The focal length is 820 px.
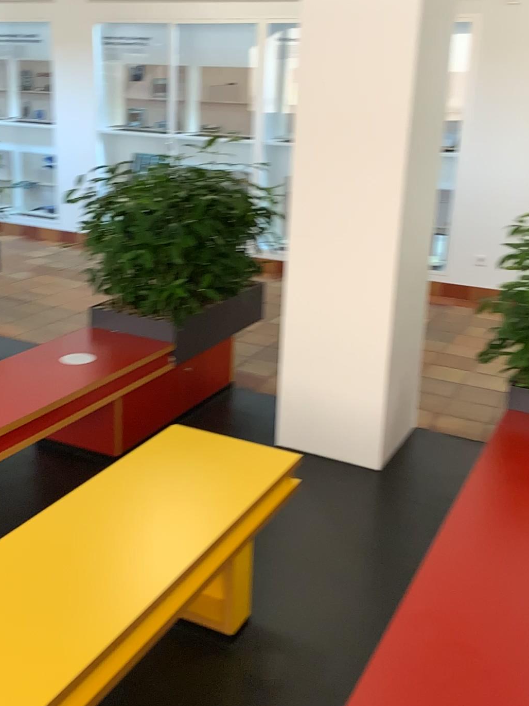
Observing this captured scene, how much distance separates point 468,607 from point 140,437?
2.10 meters

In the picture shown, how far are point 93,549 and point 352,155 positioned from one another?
6.34 feet

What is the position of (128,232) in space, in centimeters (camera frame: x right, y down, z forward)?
(-63, -55, 375)

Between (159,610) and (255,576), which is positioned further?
(255,576)

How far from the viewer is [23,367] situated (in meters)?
3.45

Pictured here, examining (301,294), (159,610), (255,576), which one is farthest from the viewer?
(301,294)

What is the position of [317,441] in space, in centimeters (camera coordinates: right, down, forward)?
(24, 40, 377)

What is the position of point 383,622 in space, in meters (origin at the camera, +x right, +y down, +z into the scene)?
(0.37, 0.85, 2.67)

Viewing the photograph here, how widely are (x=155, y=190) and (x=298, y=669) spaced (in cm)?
225

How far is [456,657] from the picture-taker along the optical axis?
184 cm

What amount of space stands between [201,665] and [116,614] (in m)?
0.59

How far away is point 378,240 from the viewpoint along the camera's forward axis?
336cm

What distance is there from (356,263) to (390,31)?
93cm

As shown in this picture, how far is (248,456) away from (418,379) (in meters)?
2.34

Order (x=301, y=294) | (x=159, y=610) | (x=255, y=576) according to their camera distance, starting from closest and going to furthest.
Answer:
(x=159, y=610), (x=255, y=576), (x=301, y=294)

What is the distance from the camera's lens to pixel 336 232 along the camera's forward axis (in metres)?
3.44

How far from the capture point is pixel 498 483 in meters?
2.63

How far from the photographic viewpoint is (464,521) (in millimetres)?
2401

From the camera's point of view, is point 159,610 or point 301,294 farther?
point 301,294

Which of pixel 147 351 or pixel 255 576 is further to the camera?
pixel 147 351

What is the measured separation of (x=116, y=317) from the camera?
4006 mm

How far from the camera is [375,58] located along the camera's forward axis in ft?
10.4

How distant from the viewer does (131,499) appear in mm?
2419
